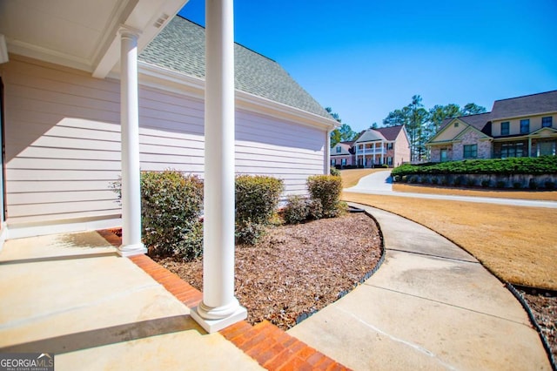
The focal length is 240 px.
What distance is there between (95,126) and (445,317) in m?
6.58

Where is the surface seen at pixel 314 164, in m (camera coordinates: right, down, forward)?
(1.52, -0.90, 9.99)

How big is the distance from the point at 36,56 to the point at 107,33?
185 cm

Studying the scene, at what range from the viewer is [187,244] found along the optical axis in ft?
12.7

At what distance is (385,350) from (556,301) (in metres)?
2.65

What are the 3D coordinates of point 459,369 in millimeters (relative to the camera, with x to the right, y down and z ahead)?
(1399, 1425, 1840)

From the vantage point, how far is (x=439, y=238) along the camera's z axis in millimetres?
5652

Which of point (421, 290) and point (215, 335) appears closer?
point (215, 335)

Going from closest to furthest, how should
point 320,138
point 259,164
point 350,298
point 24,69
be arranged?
point 350,298
point 24,69
point 259,164
point 320,138

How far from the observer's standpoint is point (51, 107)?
450cm

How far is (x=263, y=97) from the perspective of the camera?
7625 millimetres

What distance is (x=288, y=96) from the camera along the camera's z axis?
9305mm

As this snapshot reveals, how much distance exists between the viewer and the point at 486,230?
652 centimetres

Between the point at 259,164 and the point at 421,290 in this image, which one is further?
the point at 259,164

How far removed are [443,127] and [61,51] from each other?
118ft

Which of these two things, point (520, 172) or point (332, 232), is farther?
point (520, 172)

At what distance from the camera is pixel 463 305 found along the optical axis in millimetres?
2764

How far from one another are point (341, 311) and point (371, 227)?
4261 millimetres

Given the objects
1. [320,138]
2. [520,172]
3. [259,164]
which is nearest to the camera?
[259,164]

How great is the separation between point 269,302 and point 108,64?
16.4 ft

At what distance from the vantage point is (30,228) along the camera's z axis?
4.34 metres

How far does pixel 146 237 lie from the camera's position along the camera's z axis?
4.00 m

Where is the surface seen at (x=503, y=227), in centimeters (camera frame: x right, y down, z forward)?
(651, 122, 687)
